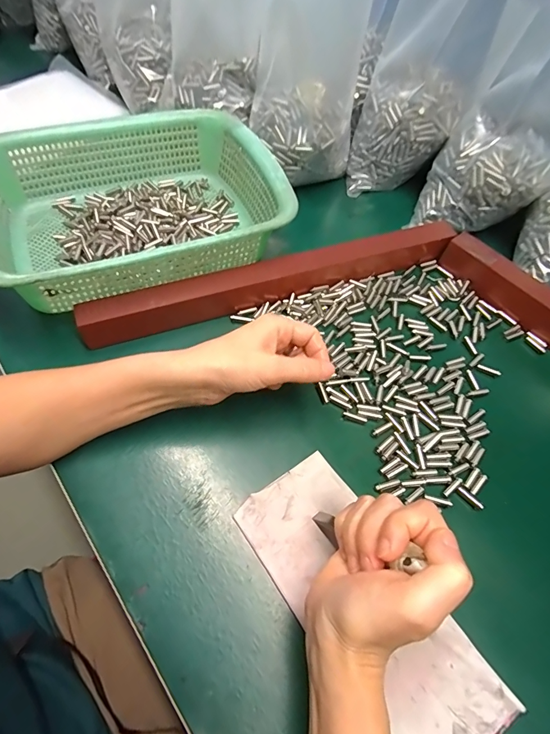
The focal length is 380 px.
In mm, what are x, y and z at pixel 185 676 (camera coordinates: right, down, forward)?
(-57, 193, 235)

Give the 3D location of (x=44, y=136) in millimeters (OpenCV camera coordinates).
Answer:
(-245, -243, 390)

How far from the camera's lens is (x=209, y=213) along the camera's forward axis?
446 mm

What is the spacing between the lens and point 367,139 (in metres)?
0.484

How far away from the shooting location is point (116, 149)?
430 mm

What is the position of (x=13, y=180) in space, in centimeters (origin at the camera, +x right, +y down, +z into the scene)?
(-28.3, -20.0, 39.5)

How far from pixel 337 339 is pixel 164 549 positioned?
9.48 inches

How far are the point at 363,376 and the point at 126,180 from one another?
367 mm

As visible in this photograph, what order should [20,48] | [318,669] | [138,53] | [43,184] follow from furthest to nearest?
1. [20,48]
2. [138,53]
3. [43,184]
4. [318,669]

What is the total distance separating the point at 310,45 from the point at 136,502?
1.636 ft

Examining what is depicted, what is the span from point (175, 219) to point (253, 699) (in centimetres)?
42.2

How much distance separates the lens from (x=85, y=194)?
441 mm

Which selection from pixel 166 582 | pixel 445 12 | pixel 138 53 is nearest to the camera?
pixel 166 582

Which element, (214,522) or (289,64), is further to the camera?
(289,64)

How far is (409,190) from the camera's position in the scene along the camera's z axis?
1.713 feet

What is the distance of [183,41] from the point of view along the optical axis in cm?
43.5

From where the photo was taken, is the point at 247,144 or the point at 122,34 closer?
the point at 247,144

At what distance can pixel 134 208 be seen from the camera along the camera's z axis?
420 millimetres

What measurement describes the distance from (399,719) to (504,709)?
0.066 m

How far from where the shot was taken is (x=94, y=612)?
0.366 meters

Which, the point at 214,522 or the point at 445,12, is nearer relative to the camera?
the point at 214,522

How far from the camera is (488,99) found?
0.413 meters

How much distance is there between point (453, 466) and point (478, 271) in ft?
0.739
